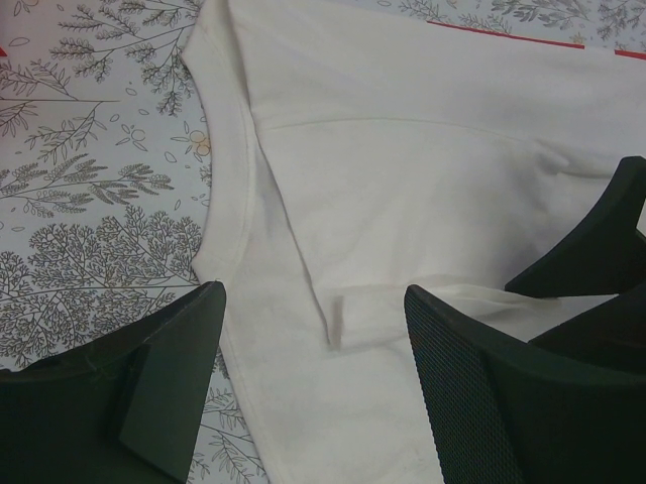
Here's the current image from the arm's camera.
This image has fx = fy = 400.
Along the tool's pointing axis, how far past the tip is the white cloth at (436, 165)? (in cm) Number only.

16

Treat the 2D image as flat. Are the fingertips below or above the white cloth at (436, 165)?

below

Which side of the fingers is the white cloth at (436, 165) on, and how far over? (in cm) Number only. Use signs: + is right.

9

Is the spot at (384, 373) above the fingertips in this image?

no

